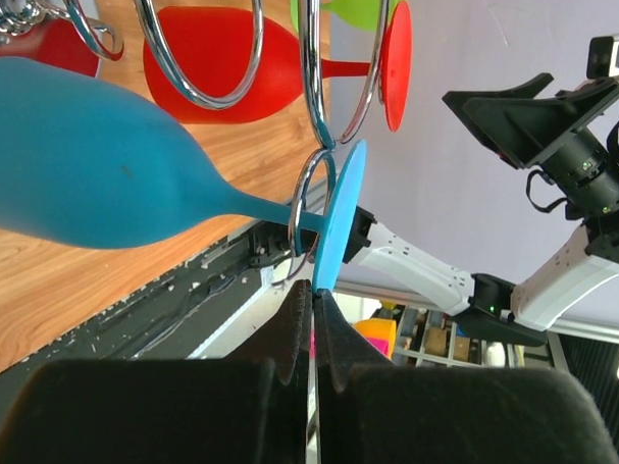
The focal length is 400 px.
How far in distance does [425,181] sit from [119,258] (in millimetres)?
674

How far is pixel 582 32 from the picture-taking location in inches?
26.82

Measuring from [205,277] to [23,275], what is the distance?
8.92 inches

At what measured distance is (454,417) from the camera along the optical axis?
1.21 inches

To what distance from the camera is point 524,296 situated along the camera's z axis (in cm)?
58.5

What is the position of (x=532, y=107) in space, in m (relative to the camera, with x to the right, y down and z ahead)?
(0.202, -0.112, 0.355)

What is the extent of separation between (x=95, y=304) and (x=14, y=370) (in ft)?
0.248

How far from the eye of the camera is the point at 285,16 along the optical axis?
1.984 ft

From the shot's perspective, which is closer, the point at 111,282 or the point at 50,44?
the point at 50,44

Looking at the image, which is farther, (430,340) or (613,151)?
(430,340)

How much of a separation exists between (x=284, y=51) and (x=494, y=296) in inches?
20.63

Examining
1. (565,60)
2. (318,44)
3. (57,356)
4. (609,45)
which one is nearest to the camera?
(318,44)

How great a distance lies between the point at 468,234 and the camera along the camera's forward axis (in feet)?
2.869

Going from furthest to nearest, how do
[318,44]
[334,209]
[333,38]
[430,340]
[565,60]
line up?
[430,340]
[333,38]
[565,60]
[334,209]
[318,44]

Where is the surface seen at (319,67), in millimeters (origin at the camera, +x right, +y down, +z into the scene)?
(3, -46, 111)

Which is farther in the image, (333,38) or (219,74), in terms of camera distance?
(333,38)

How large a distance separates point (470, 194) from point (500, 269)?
18.6cm

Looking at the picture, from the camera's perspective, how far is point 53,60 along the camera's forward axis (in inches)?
10.75

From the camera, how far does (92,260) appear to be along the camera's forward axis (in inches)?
13.34

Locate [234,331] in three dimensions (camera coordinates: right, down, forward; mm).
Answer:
(-109, 145, 576)

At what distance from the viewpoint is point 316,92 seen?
11.6 cm

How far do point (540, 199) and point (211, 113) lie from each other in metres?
0.742

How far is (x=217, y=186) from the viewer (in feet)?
0.548
